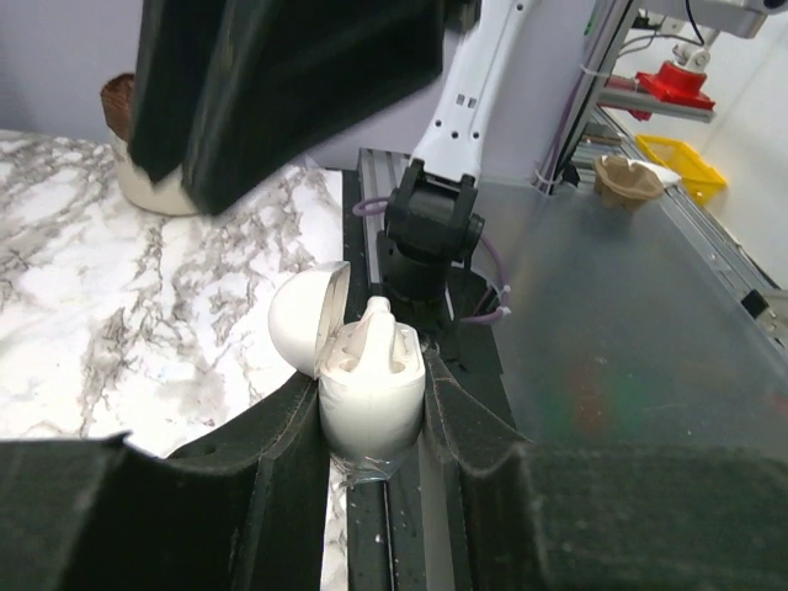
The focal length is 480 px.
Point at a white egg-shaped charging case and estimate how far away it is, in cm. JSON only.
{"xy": [365, 362], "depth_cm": 10.3}
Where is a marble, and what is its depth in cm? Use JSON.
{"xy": [136, 308], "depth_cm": 45.0}
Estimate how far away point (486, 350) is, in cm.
49.7
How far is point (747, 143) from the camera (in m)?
2.344
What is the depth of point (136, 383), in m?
0.395
